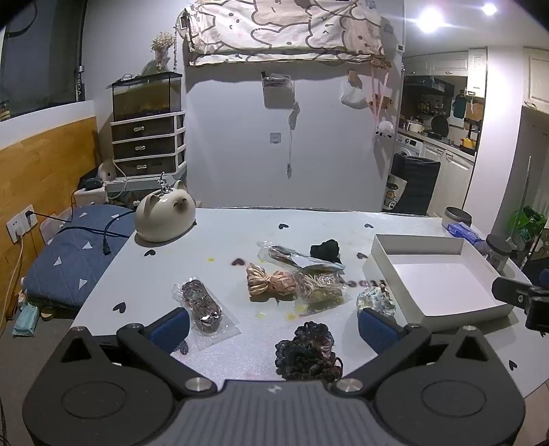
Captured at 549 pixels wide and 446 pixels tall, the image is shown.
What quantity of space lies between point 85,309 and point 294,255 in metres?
0.450

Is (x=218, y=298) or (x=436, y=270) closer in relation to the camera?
(x=218, y=298)

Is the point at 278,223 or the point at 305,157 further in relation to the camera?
the point at 305,157

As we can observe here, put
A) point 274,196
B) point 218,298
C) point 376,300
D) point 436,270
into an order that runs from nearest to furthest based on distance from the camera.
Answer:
point 376,300
point 218,298
point 436,270
point 274,196

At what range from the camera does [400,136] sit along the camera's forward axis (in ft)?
9.205

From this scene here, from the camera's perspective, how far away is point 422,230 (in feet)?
2.399

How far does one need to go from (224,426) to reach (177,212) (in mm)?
618

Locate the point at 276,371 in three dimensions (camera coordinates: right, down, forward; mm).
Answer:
(4, 173, 339)

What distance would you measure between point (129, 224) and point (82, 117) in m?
0.791

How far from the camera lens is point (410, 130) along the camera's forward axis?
262.0 cm

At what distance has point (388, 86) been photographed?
3.470ft

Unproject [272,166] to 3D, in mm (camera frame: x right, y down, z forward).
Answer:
(-4, -453, 1324)

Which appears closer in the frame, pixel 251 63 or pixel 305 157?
pixel 251 63

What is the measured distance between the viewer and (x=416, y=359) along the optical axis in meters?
0.074

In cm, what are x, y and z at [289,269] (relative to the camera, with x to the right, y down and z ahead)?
(3.3, 3.9, 54.5)

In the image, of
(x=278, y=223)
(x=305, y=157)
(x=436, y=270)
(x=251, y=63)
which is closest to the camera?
(x=436, y=270)

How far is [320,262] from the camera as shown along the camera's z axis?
49.6 cm

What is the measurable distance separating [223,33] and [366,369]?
53.99 inches

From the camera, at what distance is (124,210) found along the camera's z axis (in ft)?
2.997

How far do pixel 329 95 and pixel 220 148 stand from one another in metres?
0.637

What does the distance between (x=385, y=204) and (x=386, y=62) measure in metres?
0.888

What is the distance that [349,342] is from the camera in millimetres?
387

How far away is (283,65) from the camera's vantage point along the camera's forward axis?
1014 millimetres
